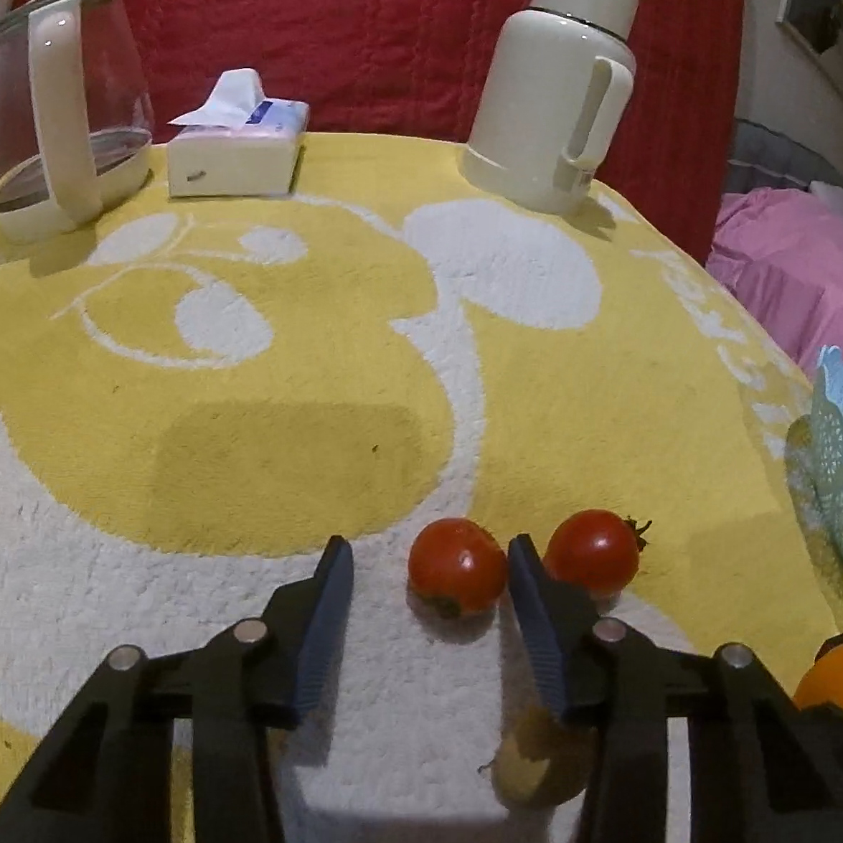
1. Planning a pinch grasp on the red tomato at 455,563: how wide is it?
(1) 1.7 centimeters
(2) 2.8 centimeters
2
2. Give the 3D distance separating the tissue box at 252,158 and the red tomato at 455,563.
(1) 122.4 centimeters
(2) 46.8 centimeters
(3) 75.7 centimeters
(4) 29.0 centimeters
4
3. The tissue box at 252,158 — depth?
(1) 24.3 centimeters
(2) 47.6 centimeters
1
